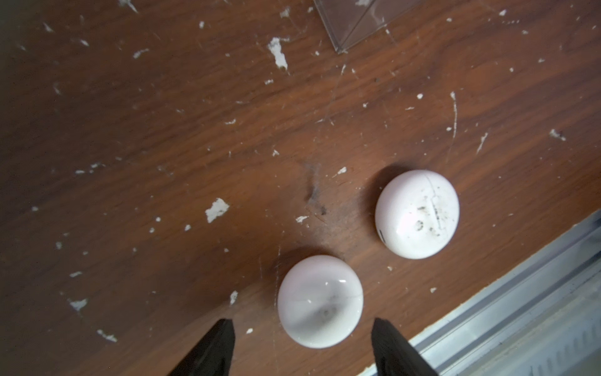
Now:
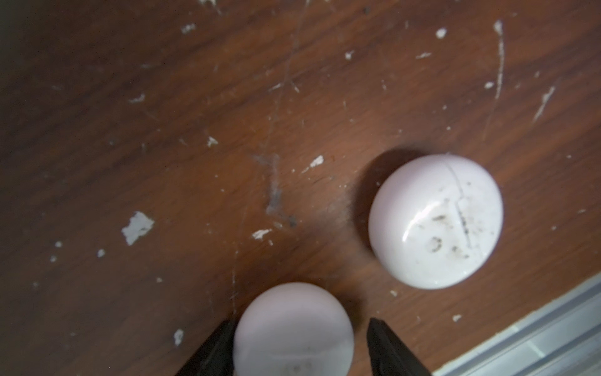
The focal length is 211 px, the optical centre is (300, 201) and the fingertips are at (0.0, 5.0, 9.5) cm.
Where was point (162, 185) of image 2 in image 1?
[238, 181]
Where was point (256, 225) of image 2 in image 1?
[299, 212]
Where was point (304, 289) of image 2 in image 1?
[329, 260]
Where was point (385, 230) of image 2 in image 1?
[387, 216]
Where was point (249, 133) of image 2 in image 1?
[300, 149]
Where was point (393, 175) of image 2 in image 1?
[391, 182]
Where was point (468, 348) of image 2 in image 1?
[442, 315]
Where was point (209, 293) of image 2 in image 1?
[261, 262]
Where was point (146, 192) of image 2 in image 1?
[227, 184]
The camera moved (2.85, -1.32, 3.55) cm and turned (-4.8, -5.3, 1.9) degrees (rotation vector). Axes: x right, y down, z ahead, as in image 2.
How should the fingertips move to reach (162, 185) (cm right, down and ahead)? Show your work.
Match in image 1: (238, 181)
Lens distortion: small
With the camera's turn undone = (238, 181) rotated by (4.8, 5.3, -1.9) degrees = (257, 165)
Disparity in x = 257 - 162 = 95 px
Pixels from centre = 257 - 300 = -43 px
Depth = (focal length * move right - pixels from centre * move ahead) / disparity = (211 * 2.85 - (-43) * 3.55) / 95 = (601.35 - (-152.65)) / 95 = 754 / 95 = 7.9 cm
Right of the camera = (x - centre x) * depth / focal length = (162 - 300) * 7.9 / 211 = -5.2 cm
Down from the camera = (y - centre y) * depth / focal length = (185 - 201) * 7.9 / 211 = -0.6 cm
From the fingertips = (right, down, depth) - fingertips = (-5.2, -0.6, 7.9) - (0.0, 5.0, 9.5) = (-5.2, -5.6, -1.6) cm
Is that point where the fingertips would close? no
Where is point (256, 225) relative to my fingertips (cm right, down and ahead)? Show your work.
Match in image 1: (299, 212)
Lens distortion: small
With the camera's turn undone = (299, 212) rotated by (4.8, 5.3, -1.9) degrees = (319, 194)
Disparity in x = 319 - 256 = 63 px
Pixels from centre = 319 - 300 = 19 px
Depth = (focal length * move right - pixels from centre * move ahead) / disparity = (211 * 2.85 - 19 * 3.55) / 63 = (601.35 - 67.45) / 63 = 533.9 / 63 = 8.5 cm
Right of the camera = (x - centre x) * depth / focal length = (256 - 300) * 8.5 / 211 = -1.8 cm
Down from the camera = (y - centre y) * depth / focal length = (225 - 201) * 8.5 / 211 = 1.0 cm
From the fingertips = (right, down, depth) - fingertips = (-1.8, 1.0, 8.5) - (0.0, 5.0, 9.5) = (-1.8, -4.0, -1.0) cm
Is that point where the fingertips would close? no
